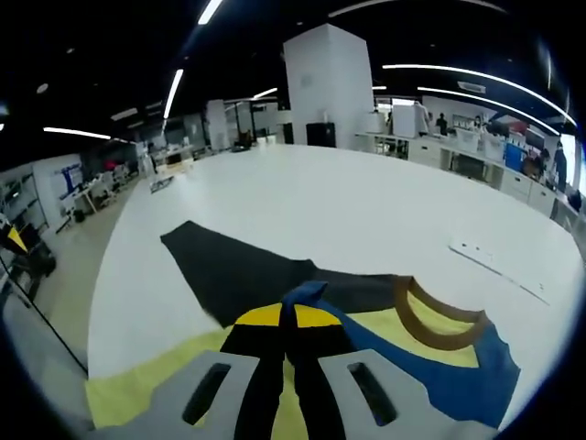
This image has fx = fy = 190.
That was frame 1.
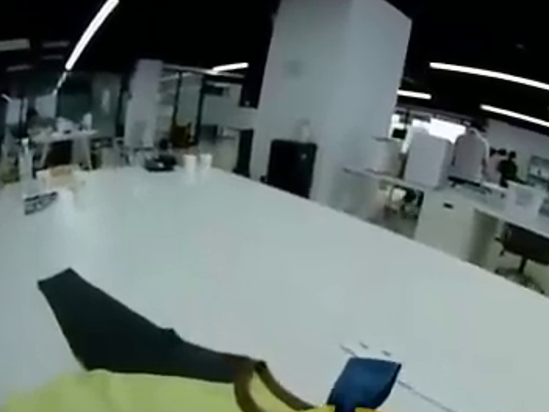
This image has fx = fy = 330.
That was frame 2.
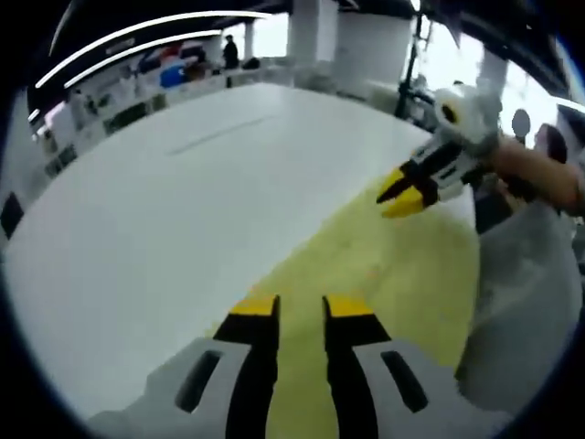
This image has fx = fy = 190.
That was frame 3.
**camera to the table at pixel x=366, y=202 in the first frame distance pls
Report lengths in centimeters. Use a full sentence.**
The distance from the camera to the table at pixel x=366, y=202 in the first frame is 42.8 cm.

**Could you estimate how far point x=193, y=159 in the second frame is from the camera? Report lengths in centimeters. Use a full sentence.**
The z-distance from the camera to point x=193, y=159 in the second frame is 167.4 cm.

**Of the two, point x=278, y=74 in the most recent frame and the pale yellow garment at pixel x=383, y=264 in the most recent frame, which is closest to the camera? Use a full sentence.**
From the camera's viewpoint, the closer of point x=278, y=74 in the most recent frame and the pale yellow garment at pixel x=383, y=264 in the most recent frame is the pale yellow garment at pixel x=383, y=264 in the most recent frame.

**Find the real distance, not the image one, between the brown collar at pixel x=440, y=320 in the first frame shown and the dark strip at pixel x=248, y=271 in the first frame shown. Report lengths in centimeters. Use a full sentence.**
The actual distance between the brown collar at pixel x=440, y=320 in the first frame shown and the dark strip at pixel x=248, y=271 in the first frame shown is close to 26.0 cm.

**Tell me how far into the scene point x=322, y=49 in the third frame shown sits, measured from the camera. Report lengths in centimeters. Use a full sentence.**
The depth at point x=322, y=49 in the third frame shown is 298.0 cm.

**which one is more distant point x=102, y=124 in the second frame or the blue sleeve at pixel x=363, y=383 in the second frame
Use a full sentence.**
Given point x=102, y=124 in the second frame and the blue sleeve at pixel x=363, y=383 in the second frame, the farther one from the lens is point x=102, y=124 in the second frame.

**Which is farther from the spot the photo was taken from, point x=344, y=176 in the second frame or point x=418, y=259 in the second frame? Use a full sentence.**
Ranking point x=344, y=176 in the second frame and point x=418, y=259 in the second frame by depth, the farther comes out as point x=344, y=176 in the second frame.

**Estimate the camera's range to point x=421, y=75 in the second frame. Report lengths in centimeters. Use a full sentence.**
From the lens, point x=421, y=75 in the second frame is about 570.8 cm away.

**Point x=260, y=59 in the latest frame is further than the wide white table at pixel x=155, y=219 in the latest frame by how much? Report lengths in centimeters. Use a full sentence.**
The difference in camera distance, point x=260, y=59 in the latest frame minus the wide white table at pixel x=155, y=219 in the latest frame, is 195.0 cm.

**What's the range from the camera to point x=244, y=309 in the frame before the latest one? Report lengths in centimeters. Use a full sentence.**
The picture puts point x=244, y=309 in the frame before the latest one at a depth of 53.1 cm.

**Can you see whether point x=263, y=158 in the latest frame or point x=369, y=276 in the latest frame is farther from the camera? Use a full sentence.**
Measured from the camera, the farther of point x=263, y=158 in the latest frame and point x=369, y=276 in the latest frame is point x=263, y=158 in the latest frame.

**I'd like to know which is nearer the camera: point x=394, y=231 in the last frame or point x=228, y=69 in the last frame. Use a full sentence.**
When point x=394, y=231 in the last frame and point x=228, y=69 in the last frame are compared by distance to the camera, the closer is point x=394, y=231 in the last frame.

